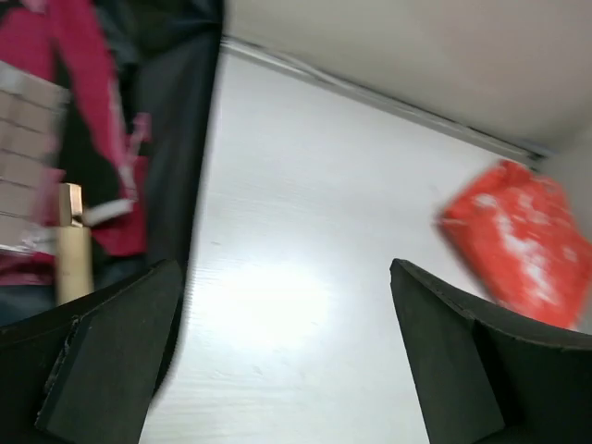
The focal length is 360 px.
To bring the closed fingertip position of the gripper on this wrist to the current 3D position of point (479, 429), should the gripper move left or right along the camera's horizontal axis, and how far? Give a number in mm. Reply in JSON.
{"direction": "right", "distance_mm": 46}

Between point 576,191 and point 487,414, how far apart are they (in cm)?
77.9

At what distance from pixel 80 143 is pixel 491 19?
52.7 cm

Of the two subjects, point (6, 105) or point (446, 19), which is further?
point (446, 19)

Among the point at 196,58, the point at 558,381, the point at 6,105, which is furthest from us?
the point at 196,58

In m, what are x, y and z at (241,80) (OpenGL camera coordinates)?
(-0.073, 0.188, -0.461)

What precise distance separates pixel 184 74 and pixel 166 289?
243 mm

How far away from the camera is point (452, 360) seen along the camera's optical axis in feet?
0.301

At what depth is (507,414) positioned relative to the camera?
0.069 m

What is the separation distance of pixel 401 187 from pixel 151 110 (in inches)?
13.71

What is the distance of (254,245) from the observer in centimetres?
38.0

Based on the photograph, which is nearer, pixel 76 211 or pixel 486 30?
pixel 76 211

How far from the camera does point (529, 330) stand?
74 millimetres

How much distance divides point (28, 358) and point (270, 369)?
292mm

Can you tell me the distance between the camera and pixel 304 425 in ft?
1.090

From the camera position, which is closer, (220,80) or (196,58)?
(196,58)

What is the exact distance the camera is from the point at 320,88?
0.524 metres

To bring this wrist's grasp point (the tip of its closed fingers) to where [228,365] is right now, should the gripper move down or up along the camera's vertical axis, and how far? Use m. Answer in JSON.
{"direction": "down", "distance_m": 0.108}

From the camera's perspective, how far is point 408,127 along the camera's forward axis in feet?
1.913

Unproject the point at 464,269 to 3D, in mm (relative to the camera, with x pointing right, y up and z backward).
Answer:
(235, -60, -509)

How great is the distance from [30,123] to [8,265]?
98 mm

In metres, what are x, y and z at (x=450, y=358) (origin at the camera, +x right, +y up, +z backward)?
(0.039, -0.034, -0.093)

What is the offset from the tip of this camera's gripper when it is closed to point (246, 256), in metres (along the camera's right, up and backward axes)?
(-0.047, -0.014, -0.221)

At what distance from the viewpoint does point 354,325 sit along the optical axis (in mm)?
397

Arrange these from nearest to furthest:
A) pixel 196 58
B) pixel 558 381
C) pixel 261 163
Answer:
pixel 558 381 → pixel 196 58 → pixel 261 163

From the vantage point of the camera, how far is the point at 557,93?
628mm

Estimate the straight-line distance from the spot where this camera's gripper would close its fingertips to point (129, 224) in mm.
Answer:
168
